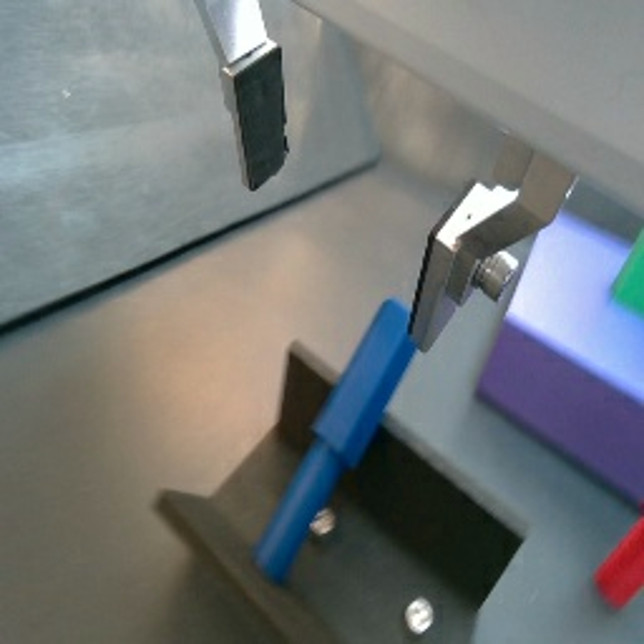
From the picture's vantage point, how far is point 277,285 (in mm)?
322

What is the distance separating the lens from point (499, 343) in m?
0.263

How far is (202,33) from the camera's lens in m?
0.376

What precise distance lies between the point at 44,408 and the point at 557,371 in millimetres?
298

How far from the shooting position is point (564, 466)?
0.842 feet

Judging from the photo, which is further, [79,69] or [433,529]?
[79,69]

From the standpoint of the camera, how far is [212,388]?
0.775 feet

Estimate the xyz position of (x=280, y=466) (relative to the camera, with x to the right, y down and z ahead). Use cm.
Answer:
(-1.8, 5.6, 20.2)

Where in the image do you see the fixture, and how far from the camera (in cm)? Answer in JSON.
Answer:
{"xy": [441, 534], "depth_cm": 17.5}

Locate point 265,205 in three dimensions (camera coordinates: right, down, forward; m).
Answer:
(-0.049, -0.087, 0.391)

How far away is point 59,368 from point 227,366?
0.309 feet

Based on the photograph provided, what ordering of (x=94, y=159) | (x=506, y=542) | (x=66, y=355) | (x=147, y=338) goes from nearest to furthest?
(x=506, y=542)
(x=66, y=355)
(x=147, y=338)
(x=94, y=159)

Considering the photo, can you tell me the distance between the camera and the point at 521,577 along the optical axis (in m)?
0.198

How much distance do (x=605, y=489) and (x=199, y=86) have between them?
39.8cm

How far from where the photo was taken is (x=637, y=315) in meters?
0.297

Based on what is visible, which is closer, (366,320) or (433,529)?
(433,529)

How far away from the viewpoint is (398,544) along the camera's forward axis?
188 mm

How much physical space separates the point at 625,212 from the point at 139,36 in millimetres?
530
